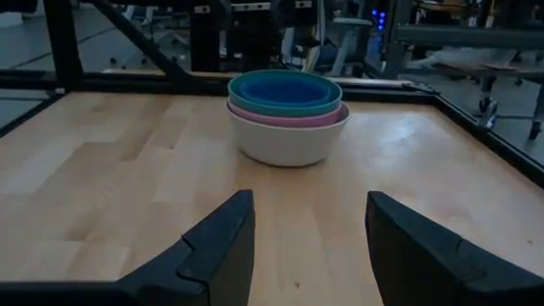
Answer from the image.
The distance between the camera and the spot at pixel <341, 107> comes out to 49.6cm.
In camera coordinates, the spot at pixel <38, 252> has a depth of 32.3cm.
The depth at the spot at pixel <396, 134> is 61.2cm.
